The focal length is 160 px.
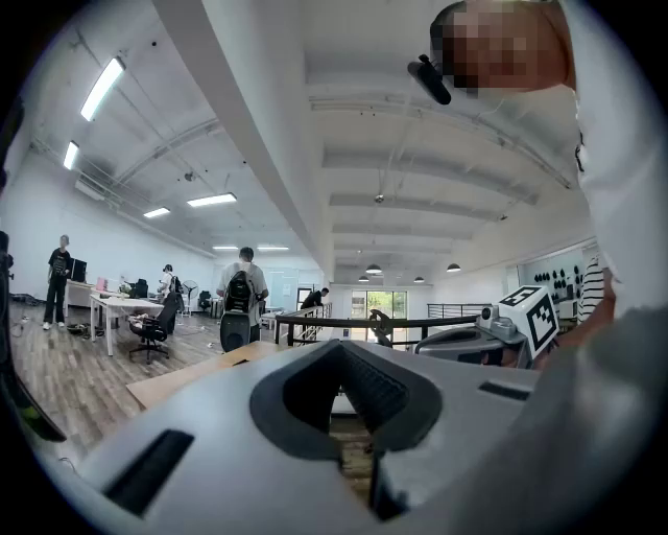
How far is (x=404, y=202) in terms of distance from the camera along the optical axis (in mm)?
3895

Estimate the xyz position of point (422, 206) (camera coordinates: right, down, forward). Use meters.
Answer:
(2.365, -1.611, 3.866)

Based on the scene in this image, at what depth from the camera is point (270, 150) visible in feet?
3.056

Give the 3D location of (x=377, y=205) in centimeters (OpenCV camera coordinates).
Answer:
(108.2, -156.4, 390.7)

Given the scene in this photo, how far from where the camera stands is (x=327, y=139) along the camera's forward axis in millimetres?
2257

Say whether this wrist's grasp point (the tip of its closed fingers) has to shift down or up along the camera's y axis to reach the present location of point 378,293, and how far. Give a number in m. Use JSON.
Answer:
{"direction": "down", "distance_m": 1.002}

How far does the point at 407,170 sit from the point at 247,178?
334.8 cm

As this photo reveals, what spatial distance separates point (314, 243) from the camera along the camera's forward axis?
2.794m

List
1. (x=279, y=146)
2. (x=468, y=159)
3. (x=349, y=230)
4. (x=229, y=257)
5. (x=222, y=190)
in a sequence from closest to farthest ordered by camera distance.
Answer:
(x=279, y=146)
(x=468, y=159)
(x=222, y=190)
(x=349, y=230)
(x=229, y=257)

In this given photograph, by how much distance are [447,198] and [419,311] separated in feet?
13.390

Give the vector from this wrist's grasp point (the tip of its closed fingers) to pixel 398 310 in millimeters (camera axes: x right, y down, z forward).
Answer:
(2302, 1651, 5392)

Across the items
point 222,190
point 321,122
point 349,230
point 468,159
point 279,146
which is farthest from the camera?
point 349,230

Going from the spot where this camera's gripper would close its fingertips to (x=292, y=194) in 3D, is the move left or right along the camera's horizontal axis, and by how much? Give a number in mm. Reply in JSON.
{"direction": "left", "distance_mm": 446}

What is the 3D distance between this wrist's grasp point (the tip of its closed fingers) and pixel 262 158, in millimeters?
1299

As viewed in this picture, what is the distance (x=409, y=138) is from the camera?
208.2cm

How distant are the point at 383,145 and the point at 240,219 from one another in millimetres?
4887

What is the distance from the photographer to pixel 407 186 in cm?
335.4

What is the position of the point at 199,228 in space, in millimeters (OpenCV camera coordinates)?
(-5384, -1455, 5019)

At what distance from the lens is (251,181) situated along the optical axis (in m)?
3.113

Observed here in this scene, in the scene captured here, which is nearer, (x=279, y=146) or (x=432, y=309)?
(x=279, y=146)

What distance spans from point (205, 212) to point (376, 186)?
17.237ft

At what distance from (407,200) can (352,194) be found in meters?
1.518

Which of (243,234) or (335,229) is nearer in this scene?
(335,229)

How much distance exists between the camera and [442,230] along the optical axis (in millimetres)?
5028

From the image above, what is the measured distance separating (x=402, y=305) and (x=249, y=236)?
21.950ft

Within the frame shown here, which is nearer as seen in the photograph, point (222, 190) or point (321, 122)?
point (321, 122)

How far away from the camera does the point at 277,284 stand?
18.548 feet
